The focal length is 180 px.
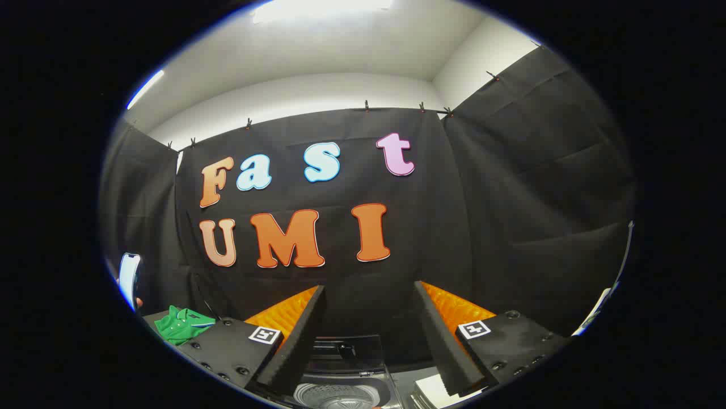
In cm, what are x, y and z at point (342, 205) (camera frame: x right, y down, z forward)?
(-12.7, -1.0, 91.2)

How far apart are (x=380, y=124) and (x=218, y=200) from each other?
1156mm

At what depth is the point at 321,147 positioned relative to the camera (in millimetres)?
958

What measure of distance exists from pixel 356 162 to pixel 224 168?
87.2 cm

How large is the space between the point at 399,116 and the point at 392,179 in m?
0.52

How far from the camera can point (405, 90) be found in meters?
1.68

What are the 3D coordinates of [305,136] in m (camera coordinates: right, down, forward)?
(-0.374, -0.488, 0.966)

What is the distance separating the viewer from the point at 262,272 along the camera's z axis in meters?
0.81

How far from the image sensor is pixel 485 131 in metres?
0.84

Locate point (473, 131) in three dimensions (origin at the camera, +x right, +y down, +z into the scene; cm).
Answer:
(67.3, -55.8, 92.8)

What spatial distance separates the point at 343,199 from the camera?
0.92m

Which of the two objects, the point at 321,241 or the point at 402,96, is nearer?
the point at 321,241

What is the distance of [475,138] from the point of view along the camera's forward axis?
36.33 inches

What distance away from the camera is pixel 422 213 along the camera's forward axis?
3.106 ft

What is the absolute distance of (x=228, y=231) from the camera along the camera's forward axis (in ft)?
2.69

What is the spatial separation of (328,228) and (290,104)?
1472 millimetres

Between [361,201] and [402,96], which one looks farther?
[402,96]

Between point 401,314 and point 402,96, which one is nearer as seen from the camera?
point 401,314

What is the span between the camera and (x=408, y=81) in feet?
5.67

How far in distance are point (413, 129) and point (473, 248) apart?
910 millimetres

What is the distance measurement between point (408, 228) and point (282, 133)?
0.98 metres
